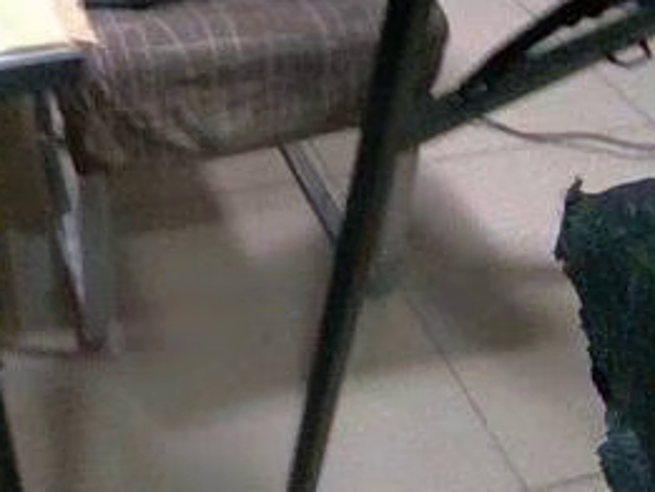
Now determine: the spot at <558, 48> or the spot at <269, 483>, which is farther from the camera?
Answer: Looks like the spot at <269, 483>.
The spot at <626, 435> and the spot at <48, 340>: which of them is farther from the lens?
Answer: the spot at <48, 340>
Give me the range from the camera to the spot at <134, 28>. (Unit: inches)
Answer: Roughly 35.8 inches from the viewpoint.
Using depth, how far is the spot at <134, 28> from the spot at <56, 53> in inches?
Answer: roughly 21.7 inches
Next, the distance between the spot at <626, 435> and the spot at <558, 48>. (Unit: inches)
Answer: About 27.8 inches apart.
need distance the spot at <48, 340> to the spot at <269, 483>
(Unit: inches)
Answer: Around 12.3 inches.
